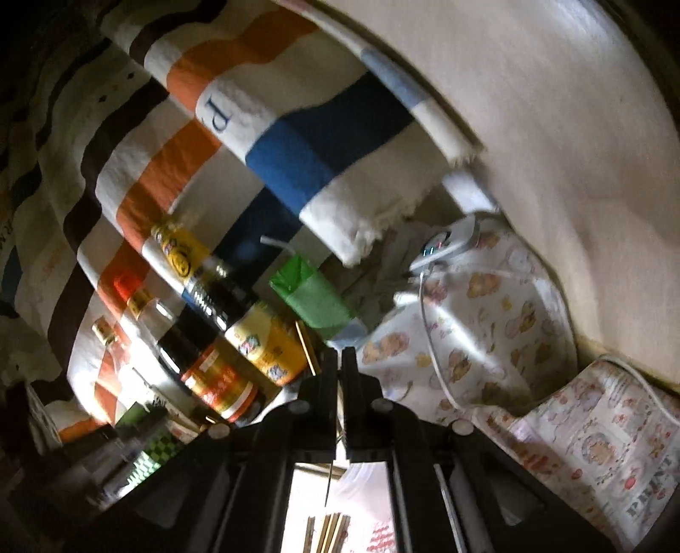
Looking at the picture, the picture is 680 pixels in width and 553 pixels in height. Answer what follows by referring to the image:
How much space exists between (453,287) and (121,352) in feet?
1.459

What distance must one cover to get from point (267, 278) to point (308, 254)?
0.059m

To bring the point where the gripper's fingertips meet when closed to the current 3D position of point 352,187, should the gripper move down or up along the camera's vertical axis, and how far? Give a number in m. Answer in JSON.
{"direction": "up", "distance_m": 0.107}

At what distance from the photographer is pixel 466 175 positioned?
0.754 ft

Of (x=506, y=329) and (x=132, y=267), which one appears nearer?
(x=506, y=329)

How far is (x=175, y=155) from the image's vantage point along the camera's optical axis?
0.240 m

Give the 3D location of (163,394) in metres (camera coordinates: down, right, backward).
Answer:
(0.150, -0.245, -0.282)

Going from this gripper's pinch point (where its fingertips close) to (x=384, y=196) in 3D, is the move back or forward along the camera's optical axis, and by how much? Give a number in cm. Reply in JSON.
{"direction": "forward", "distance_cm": 5.2}

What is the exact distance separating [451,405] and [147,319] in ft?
1.266

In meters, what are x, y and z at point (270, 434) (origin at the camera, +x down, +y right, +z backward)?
(0.042, -0.019, -0.064)

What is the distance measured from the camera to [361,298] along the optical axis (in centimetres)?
32.1

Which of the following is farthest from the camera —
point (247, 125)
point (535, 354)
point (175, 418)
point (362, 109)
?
point (175, 418)

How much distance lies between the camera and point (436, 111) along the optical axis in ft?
0.524

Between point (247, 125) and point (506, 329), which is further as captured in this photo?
point (506, 329)

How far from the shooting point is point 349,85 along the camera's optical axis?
18.3 centimetres

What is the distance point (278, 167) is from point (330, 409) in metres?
0.164

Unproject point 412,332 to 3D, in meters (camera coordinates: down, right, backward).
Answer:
(0.043, 0.072, -0.243)

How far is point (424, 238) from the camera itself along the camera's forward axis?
31.8 centimetres

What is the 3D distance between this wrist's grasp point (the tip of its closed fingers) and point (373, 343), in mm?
123

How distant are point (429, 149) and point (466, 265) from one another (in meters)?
0.112

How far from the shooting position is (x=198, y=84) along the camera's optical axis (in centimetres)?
14.9

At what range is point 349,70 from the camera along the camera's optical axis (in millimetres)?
177

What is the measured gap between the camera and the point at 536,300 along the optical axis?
24.5cm

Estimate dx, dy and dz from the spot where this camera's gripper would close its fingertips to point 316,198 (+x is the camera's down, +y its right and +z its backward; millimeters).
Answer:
(-100, -17, -49)

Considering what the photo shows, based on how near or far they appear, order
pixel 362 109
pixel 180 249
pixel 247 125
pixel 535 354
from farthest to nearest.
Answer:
pixel 535 354 > pixel 180 249 > pixel 362 109 > pixel 247 125

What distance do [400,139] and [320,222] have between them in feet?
0.343

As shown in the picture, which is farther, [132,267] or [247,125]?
[132,267]
